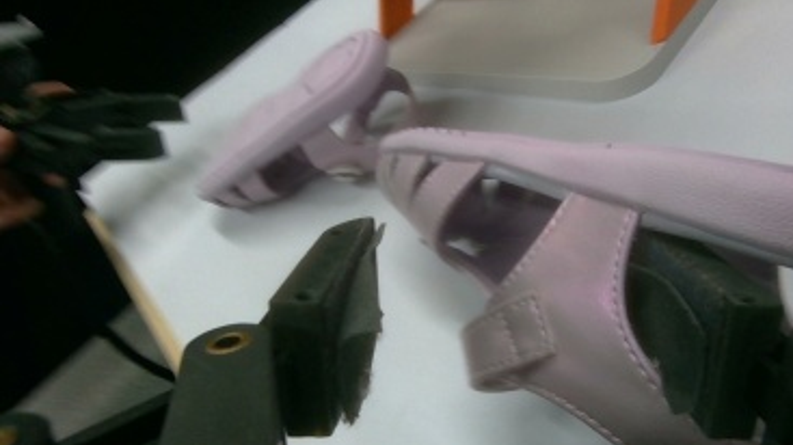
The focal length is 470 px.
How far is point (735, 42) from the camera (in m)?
0.221
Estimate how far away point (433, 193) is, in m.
0.142
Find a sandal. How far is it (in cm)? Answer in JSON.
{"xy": [284, 147], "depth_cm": 25.4}
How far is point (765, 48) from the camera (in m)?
0.210
